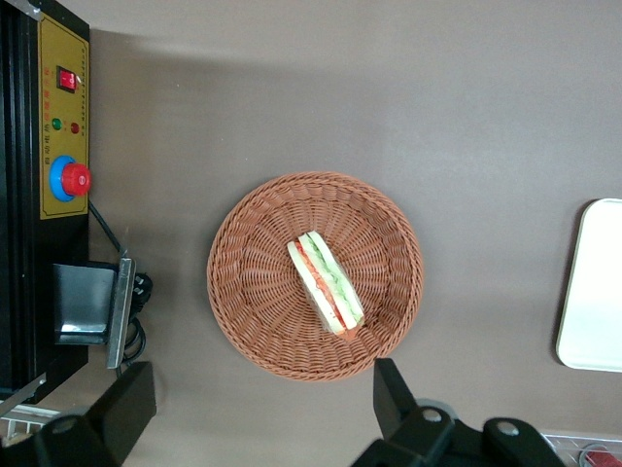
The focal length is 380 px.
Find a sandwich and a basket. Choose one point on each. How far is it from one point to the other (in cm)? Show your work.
Sandwich: pixel (331, 292), depth ≈ 46.7 cm
Basket: pixel (264, 313), depth ≈ 56.1 cm
Gap in the image plane ≈ 10.5 cm
Depth gap = 56.1 - 46.7 = 9.4 cm
Straight-line distance = √(gap in the image plane² + depth gap²) = √(10.5² + 9.4²) = 14.1 cm
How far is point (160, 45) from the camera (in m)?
0.520
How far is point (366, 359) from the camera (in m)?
0.529
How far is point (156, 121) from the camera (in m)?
0.534
